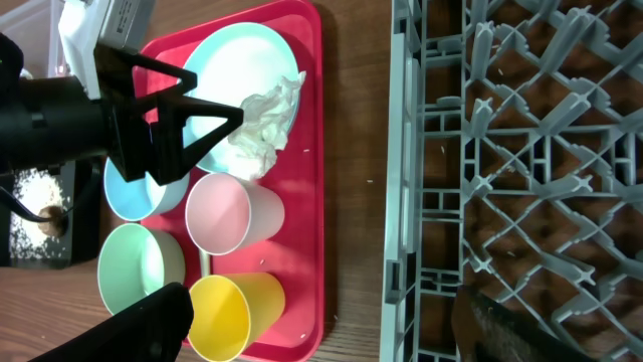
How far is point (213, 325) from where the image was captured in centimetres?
32.4

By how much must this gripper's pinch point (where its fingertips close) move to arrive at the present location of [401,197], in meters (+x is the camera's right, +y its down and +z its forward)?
(0.058, -0.023, 0.131)

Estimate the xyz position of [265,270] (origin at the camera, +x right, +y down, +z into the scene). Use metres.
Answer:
(-0.060, 0.103, 0.370)

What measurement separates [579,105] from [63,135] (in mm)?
326

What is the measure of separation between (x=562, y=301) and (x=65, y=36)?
40.2cm

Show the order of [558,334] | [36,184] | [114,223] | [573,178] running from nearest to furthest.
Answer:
[573,178] → [558,334] → [114,223] → [36,184]

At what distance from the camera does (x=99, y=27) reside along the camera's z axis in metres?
0.197

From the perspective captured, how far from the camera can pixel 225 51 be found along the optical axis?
41.7cm

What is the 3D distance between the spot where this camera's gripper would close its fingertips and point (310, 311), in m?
0.270

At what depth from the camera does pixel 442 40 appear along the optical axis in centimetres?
29.0

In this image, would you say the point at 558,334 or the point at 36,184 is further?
the point at 36,184

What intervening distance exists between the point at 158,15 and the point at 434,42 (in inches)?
16.38

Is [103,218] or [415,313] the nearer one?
[415,313]

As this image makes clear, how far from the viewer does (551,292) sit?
0.263m

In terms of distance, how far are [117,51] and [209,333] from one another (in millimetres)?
257

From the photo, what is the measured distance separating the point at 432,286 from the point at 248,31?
0.349m

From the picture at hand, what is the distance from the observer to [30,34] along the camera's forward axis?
509mm

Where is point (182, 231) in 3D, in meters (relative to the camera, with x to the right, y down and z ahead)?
(-0.178, 0.067, 0.425)

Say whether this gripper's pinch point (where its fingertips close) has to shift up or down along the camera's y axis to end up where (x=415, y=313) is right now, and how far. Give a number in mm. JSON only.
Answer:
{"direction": "down", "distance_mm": 82}

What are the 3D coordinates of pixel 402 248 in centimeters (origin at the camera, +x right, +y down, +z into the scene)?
(5.9, 4.8, 22.9)

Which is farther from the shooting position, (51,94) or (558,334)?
(558,334)

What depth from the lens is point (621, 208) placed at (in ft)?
0.811

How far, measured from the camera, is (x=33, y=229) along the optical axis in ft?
1.841

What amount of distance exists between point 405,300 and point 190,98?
0.699 feet

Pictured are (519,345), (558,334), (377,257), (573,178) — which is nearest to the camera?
(519,345)

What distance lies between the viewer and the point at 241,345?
0.303m

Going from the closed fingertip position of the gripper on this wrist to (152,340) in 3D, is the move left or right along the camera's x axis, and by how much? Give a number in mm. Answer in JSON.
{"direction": "left", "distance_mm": 39}
